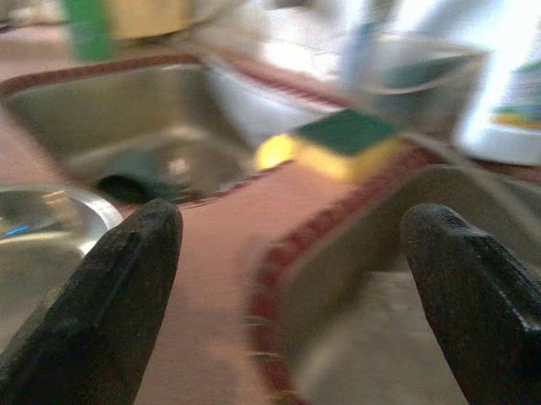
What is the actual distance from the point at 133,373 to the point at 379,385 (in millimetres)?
231

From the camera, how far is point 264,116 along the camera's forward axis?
555mm

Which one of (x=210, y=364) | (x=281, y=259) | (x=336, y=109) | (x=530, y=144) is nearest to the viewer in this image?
(x=210, y=364)

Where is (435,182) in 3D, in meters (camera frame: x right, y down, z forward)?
(0.168, -0.016, 0.347)

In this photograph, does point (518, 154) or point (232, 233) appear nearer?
point (232, 233)

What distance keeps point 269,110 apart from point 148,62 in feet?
0.774

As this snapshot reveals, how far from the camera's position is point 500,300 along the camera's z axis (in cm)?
6.3

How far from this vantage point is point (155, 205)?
0.094m

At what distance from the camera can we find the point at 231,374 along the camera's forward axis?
0.504 ft

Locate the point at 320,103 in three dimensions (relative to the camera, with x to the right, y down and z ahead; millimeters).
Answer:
(69, -130, 466)

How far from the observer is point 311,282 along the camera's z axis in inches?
8.94

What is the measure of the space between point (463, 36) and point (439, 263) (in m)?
0.413

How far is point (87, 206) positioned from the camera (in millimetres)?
240

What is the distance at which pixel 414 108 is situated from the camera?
0.343m

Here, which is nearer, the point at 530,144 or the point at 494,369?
the point at 494,369

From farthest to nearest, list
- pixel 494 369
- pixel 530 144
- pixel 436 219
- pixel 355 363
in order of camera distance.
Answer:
1. pixel 530 144
2. pixel 355 363
3. pixel 436 219
4. pixel 494 369

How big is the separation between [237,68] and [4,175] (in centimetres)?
39.8

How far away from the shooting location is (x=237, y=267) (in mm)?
208

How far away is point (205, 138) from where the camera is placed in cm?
65.8

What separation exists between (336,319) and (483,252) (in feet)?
0.681

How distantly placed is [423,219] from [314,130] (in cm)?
24.3

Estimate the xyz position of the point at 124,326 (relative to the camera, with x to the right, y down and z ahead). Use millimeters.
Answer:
(-27, 24, 63)

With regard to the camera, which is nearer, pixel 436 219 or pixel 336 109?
pixel 436 219
